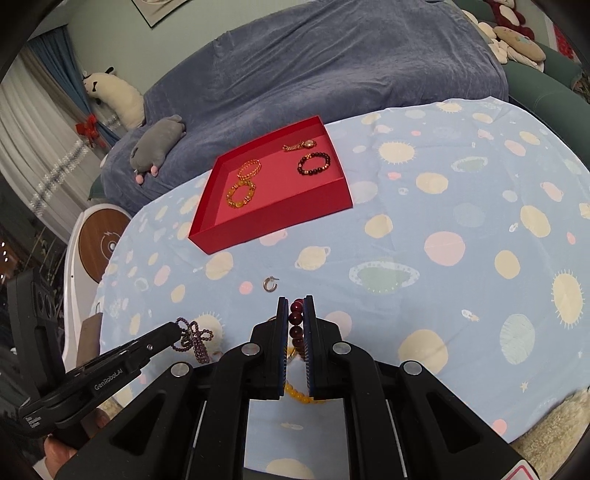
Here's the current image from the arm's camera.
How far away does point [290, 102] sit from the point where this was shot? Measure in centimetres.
78.7
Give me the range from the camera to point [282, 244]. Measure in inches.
11.8
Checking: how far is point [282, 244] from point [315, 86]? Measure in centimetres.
84.1
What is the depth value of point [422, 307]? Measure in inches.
7.3
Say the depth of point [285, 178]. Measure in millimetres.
387
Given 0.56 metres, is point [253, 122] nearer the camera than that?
Nope
